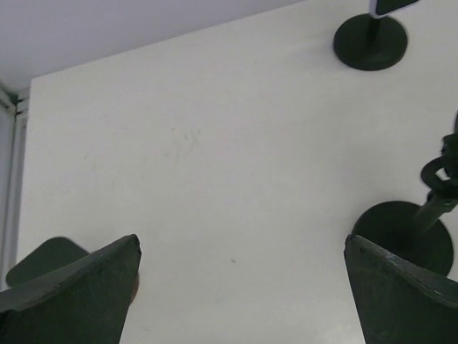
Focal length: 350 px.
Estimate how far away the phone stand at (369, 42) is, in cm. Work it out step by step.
Physical size: about 10.8 cm
Endpoints: (334, 38), (406, 47)
Size in pixels = sqrt((406 - 334)^2 + (47 - 38)^2) = 73 px
Distance from the camera = focal length * physical size / size in pixels = 350 * 10.8 / 73 = 51.8 cm
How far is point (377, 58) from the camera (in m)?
0.513
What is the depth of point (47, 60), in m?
0.601
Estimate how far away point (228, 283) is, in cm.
41.6
